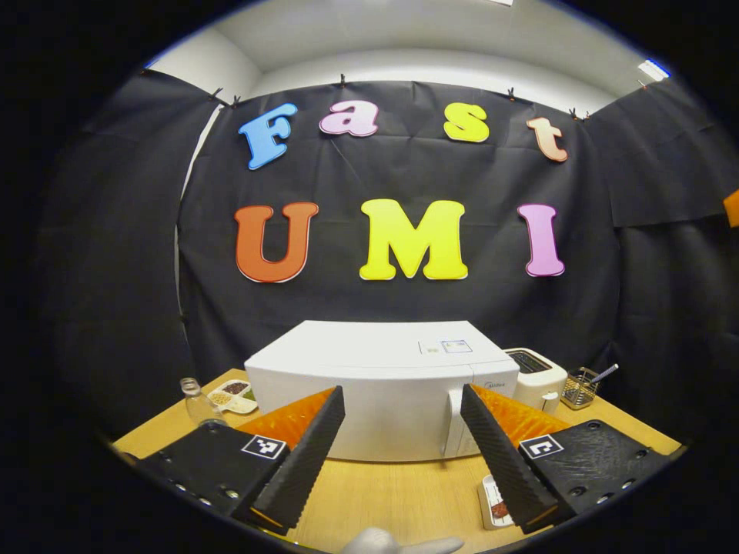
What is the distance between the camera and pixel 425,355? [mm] 337 millimeters
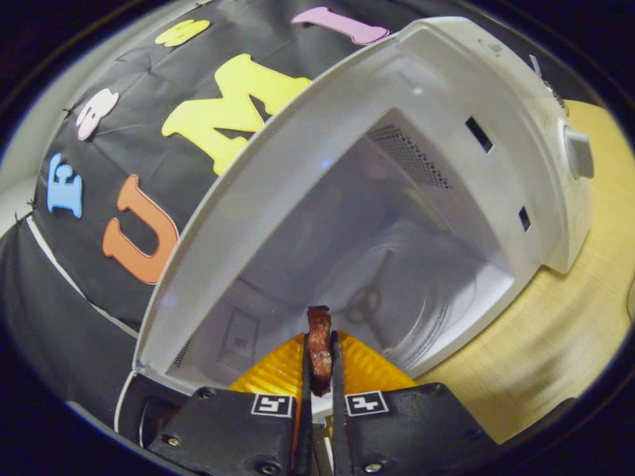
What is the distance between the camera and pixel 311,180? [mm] 79 millimeters
